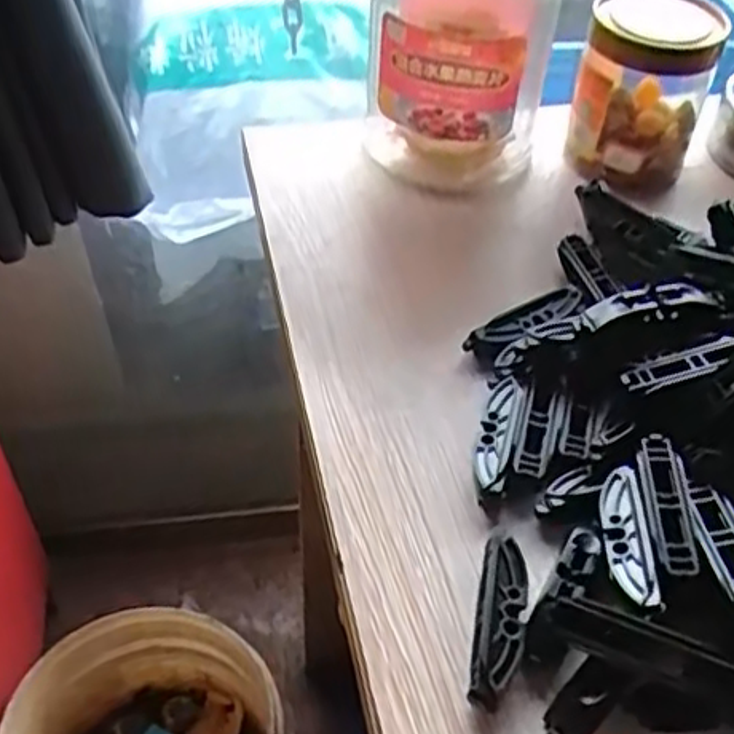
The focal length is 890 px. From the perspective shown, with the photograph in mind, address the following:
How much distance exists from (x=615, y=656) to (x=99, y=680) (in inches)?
30.59

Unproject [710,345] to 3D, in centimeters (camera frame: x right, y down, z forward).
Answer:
(17.1, -1.1, 43.7)

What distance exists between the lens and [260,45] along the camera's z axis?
1164 millimetres

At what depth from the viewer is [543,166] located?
24.41 inches

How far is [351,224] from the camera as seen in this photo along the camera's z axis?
56.6cm

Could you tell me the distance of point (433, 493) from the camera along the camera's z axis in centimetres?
42.4

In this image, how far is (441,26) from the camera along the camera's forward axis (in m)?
0.569

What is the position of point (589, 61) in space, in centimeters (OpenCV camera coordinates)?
(14.6, -20.0, 58.3)

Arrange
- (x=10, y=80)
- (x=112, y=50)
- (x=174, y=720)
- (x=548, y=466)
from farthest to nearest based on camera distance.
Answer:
(x=112, y=50) > (x=174, y=720) > (x=10, y=80) > (x=548, y=466)

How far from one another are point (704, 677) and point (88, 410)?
108.6cm

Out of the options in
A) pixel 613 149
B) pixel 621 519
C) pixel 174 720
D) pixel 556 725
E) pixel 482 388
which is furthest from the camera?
pixel 174 720

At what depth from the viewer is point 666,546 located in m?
0.367

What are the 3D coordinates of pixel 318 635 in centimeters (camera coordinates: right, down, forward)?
(-6.2, 34.3, 112.8)

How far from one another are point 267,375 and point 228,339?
122mm

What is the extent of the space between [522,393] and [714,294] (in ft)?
0.387

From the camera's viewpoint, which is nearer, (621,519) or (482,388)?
(621,519)

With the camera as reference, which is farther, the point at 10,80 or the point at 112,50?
the point at 112,50

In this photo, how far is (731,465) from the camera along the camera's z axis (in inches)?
15.43

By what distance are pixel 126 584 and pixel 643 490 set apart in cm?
97.8

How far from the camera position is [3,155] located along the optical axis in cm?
60.0

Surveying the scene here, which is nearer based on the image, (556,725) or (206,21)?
(556,725)

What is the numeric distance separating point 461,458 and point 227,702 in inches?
28.59

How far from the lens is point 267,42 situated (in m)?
1.151
